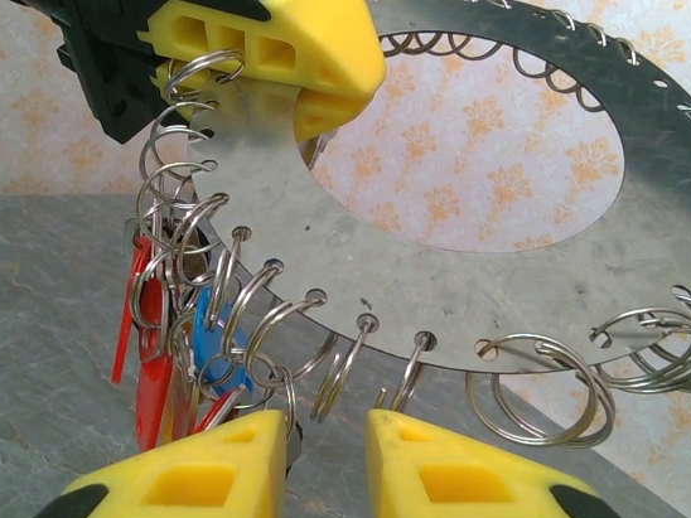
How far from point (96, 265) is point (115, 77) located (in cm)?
45.0

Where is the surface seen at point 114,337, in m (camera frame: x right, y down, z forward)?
(-0.217, 0.073, 0.453)

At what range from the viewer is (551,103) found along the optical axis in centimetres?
58.2

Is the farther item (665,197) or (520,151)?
(520,151)

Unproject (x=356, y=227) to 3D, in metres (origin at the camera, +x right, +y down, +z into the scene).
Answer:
(0.002, -0.007, 0.108)

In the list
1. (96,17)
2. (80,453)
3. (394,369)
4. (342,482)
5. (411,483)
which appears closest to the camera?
(411,483)

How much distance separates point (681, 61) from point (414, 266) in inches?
21.82

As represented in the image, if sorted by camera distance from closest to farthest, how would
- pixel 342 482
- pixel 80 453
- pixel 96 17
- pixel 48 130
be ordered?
pixel 96 17 → pixel 80 453 → pixel 342 482 → pixel 48 130

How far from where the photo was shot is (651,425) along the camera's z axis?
550 mm

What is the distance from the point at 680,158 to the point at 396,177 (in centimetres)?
59.8

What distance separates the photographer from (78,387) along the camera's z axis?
0.387m

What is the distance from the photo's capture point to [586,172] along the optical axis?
56.5cm

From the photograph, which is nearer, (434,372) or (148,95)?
(148,95)

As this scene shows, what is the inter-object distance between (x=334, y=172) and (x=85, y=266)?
0.399 meters

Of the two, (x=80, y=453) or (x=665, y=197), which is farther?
(x=80, y=453)

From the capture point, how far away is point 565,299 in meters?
0.102

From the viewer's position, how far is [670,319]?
0.102 m

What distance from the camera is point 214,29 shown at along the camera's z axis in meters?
0.123

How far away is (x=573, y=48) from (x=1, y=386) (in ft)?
1.390

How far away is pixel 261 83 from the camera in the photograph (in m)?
0.134

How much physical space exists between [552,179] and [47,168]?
2.279 feet

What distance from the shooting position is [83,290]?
0.495 m

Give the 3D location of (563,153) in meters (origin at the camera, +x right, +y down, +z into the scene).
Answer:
(0.254, -0.124, 0.579)
